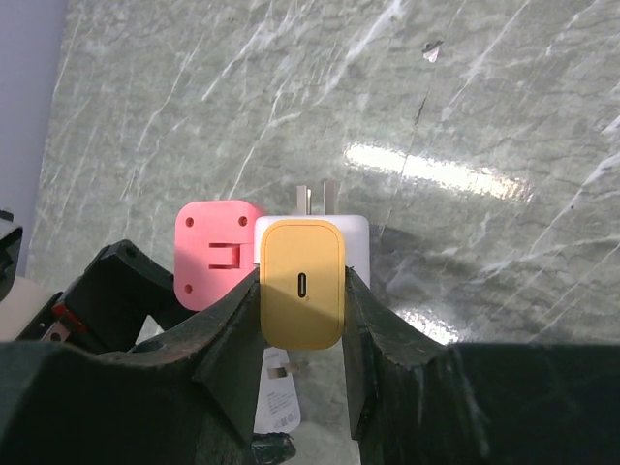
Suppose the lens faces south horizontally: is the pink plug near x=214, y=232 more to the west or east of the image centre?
east
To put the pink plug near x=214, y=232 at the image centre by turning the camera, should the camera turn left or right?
left
